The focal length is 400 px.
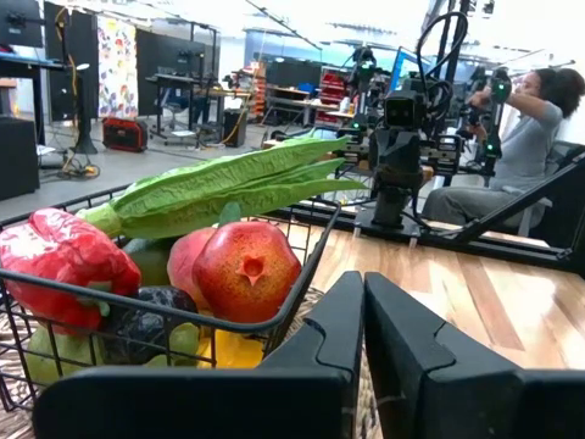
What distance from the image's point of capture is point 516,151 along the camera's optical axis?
1.76 meters

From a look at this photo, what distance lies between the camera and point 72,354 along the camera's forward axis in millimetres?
263

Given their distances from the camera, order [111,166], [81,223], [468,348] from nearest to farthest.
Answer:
[468,348] → [81,223] → [111,166]

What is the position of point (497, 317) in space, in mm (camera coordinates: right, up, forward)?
(279, -133, 507)

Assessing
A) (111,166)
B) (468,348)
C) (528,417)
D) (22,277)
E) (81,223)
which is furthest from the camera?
(111,166)

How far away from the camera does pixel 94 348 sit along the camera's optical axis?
0.841 feet

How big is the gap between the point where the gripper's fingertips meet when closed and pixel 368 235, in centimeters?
66.0

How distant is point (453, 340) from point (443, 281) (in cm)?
57.9

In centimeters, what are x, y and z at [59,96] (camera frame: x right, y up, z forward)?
(-230.6, 122.0, 416.6)

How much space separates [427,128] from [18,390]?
587 mm

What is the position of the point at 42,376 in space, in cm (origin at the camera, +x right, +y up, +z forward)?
(-16.5, -10.4, 27.6)

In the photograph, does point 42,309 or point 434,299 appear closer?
point 42,309

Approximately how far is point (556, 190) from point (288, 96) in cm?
481.5

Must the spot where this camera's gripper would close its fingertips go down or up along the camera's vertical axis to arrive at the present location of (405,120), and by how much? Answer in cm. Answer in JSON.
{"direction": "up", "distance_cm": 17.5}

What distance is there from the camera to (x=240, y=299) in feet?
0.88

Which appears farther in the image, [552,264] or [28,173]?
[28,173]

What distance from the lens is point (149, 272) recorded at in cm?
38.1

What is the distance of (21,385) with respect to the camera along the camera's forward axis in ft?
1.00

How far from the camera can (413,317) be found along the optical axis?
7.4cm

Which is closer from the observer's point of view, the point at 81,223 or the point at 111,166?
the point at 81,223

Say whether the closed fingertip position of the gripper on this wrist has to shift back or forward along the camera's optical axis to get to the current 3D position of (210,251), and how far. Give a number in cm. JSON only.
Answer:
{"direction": "forward", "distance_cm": 18.3}

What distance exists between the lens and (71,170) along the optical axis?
3.65 m

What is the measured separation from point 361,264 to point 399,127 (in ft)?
0.74

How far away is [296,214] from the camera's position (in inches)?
31.50

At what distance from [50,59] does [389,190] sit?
13.779ft

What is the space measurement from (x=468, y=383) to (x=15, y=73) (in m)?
4.44

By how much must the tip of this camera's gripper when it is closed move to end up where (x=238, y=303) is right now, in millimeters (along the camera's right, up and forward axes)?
(-57, -36, 162)
